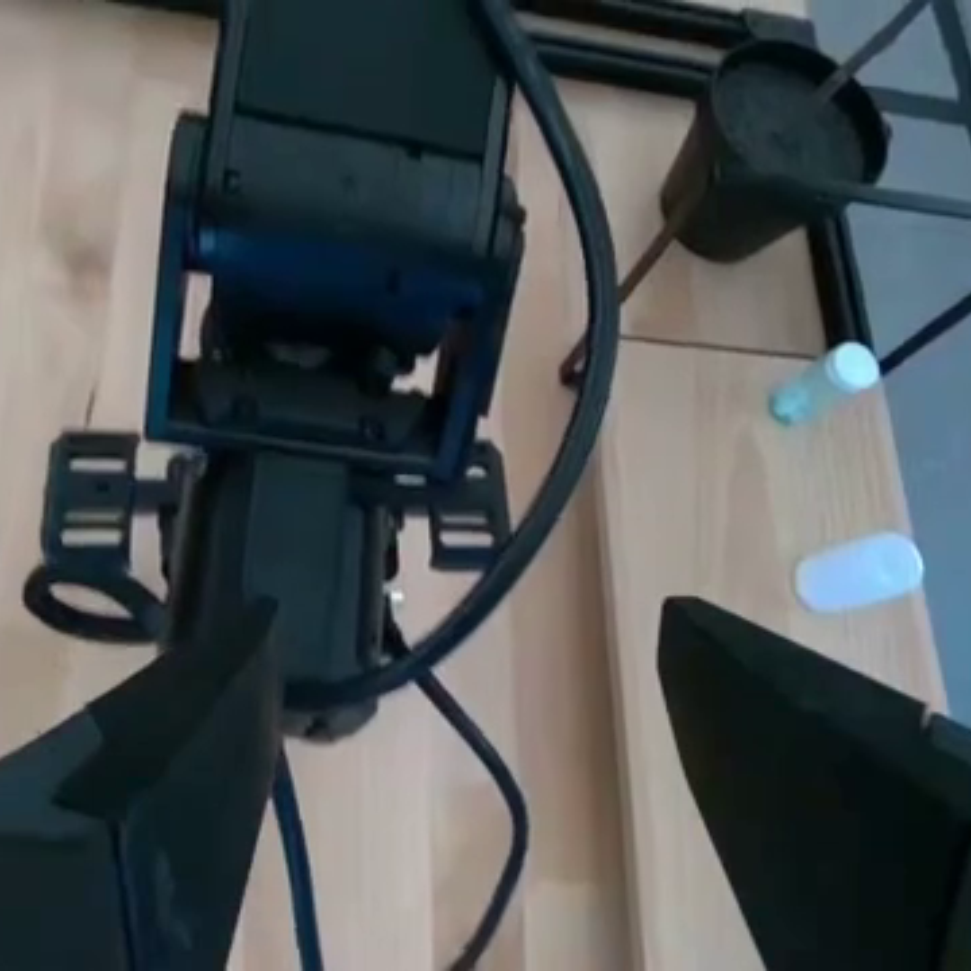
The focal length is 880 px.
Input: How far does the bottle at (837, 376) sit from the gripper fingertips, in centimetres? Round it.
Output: 43 cm
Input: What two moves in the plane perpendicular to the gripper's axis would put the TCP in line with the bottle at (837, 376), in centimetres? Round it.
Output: right by 23 cm, then down by 6 cm
